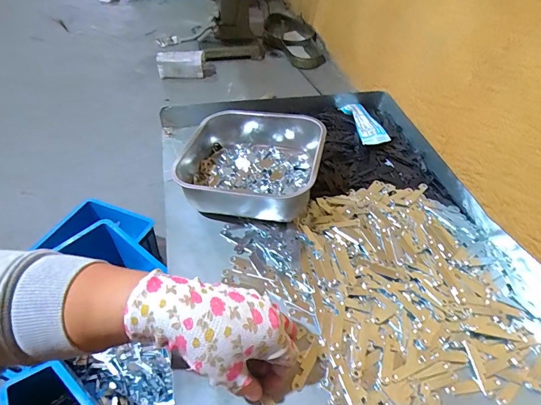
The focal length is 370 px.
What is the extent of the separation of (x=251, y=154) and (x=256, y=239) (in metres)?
0.15

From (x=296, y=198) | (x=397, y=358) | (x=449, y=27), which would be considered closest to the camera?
(x=397, y=358)

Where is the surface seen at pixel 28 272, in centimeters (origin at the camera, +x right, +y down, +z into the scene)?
(-19.8, 5.7, 30.1)

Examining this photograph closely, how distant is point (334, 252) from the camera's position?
0.43 metres

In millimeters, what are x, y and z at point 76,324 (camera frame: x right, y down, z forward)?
(-152, 96, 289)

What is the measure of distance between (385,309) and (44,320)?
31.7cm

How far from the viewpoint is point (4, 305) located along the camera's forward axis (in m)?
0.29

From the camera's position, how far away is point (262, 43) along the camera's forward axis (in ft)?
8.52

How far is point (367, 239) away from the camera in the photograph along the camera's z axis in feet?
1.47

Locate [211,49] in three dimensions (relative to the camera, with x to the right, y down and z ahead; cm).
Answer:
(-38.3, -98.7, 237.1)

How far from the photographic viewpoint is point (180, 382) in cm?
33.3

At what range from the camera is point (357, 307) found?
39.1cm

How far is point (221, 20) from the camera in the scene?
94.29 inches

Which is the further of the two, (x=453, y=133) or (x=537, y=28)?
(x=453, y=133)

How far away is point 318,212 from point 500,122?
116.1 cm

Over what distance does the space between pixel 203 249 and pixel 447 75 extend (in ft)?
4.92

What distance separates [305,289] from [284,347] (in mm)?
110

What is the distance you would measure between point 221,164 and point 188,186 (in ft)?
0.36

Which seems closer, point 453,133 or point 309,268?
point 309,268

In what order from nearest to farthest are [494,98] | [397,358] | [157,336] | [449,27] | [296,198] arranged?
[157,336], [397,358], [296,198], [494,98], [449,27]

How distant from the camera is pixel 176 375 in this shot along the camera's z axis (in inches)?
13.23

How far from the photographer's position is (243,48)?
250.6 cm

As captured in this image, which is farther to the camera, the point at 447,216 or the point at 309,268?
the point at 447,216
